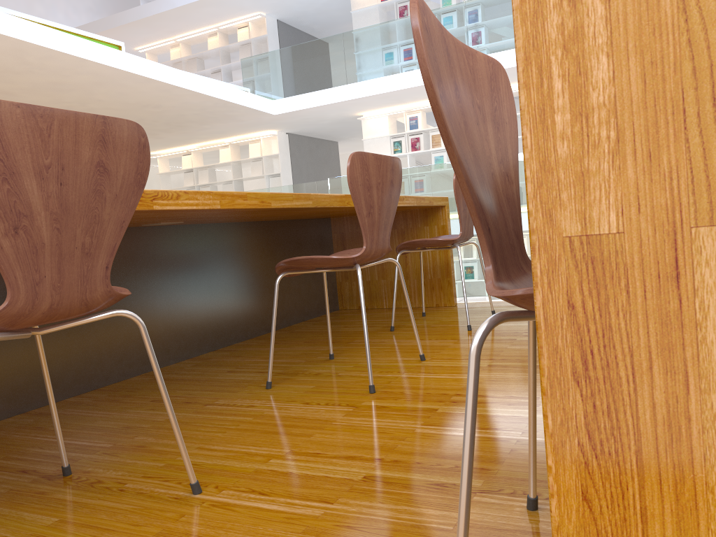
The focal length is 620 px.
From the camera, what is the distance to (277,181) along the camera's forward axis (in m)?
11.0

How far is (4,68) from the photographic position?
6877mm

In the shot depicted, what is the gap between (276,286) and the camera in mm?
1944

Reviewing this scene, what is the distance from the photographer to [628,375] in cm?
26

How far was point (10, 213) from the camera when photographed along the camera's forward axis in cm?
89

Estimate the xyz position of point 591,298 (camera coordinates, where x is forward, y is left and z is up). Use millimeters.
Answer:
(265, -100, -13)

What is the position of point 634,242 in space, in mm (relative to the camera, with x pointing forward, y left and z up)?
(255, -114, 10)

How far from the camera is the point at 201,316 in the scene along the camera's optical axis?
8.71 feet

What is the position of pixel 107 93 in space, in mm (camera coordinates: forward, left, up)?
(7939, 3209, 2243)

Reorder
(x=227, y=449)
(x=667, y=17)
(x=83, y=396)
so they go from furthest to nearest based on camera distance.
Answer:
(x=83, y=396) > (x=227, y=449) > (x=667, y=17)

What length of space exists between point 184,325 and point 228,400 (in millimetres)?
810

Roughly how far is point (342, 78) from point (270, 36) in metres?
2.63

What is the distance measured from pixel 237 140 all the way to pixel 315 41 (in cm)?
269

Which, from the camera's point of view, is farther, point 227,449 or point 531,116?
point 227,449

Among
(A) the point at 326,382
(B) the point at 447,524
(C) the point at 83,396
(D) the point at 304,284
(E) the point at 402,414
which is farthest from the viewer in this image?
(D) the point at 304,284

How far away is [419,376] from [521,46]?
171 cm

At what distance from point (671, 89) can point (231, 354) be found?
2477mm

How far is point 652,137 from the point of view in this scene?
9.8 inches

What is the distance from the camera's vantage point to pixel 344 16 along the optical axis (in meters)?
11.2

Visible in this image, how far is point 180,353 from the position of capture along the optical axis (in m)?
2.53

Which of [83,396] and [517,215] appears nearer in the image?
[517,215]

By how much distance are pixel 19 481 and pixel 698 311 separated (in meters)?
1.44

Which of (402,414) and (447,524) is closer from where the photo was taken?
(447,524)
